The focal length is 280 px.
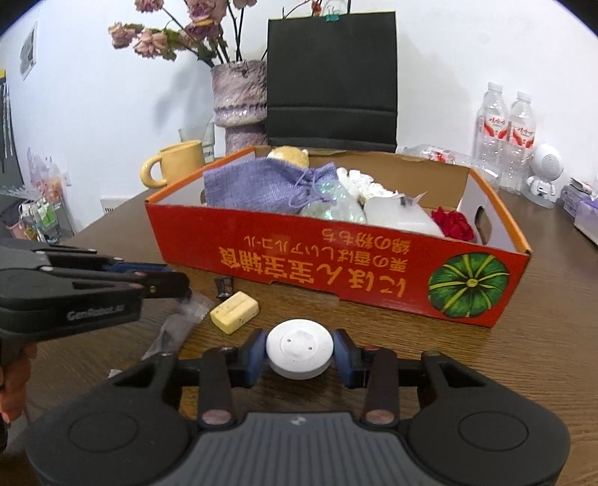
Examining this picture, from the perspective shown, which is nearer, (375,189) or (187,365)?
(187,365)

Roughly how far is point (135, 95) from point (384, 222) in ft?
3.072

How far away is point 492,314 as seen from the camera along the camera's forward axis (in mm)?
169

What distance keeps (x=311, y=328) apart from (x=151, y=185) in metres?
0.477

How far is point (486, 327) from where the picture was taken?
18.0 centimetres

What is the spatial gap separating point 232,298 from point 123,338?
9.9cm

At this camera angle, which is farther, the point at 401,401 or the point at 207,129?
the point at 207,129

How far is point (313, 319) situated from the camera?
0.202 m

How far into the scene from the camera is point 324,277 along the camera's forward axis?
207mm

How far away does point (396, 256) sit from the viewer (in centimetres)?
17.3

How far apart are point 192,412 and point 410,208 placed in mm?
248

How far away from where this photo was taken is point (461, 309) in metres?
0.177

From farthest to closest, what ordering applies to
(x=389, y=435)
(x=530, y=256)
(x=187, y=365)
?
(x=530, y=256), (x=187, y=365), (x=389, y=435)

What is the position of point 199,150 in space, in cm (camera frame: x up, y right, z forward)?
(23.5, -19.7, 48.8)

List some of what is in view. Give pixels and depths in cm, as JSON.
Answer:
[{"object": "white round plastic puck", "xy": [299, 350], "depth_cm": 13.4}, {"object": "yellow block", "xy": [234, 307], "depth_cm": 19.9}, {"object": "red cardboard box", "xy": [336, 269], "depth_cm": 19.8}]

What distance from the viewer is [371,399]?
0.209 feet

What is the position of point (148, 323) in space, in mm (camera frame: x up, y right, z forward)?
(-44, -125, 203)

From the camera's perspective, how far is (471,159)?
419mm
